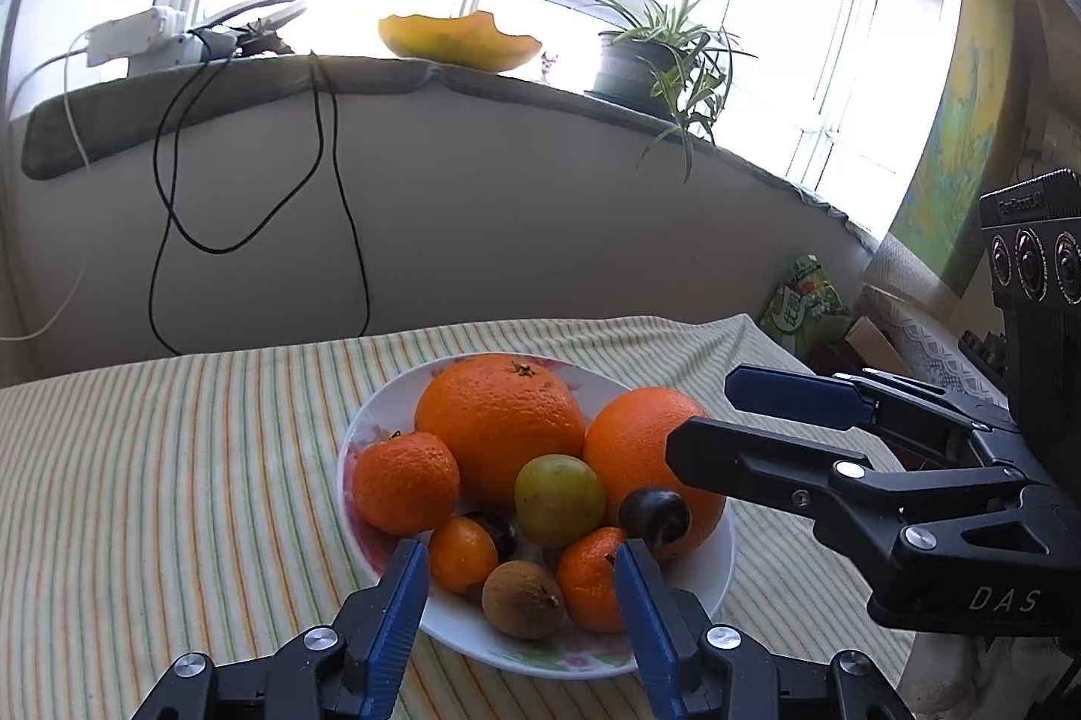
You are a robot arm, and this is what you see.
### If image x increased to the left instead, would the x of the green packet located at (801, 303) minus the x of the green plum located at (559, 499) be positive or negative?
Negative.

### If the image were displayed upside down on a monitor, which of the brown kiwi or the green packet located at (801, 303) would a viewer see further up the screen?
The brown kiwi.

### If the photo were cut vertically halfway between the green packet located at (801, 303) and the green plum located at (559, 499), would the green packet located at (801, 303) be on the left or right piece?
Right.

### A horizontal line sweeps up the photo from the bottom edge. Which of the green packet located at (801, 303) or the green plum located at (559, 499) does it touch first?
The green plum.

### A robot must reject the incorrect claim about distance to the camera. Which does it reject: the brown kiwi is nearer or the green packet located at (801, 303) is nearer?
The green packet is nearer.

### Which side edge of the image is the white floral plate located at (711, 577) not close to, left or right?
Left.

